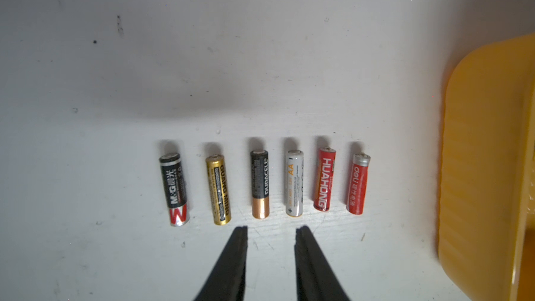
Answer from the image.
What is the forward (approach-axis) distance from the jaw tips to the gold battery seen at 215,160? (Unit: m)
approx. 0.053 metres

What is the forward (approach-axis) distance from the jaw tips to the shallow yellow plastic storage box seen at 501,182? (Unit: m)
approx. 0.042 metres

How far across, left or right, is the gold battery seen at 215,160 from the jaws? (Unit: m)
left 0.041 metres

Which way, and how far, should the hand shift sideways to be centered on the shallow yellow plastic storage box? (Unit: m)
right 0.157 metres

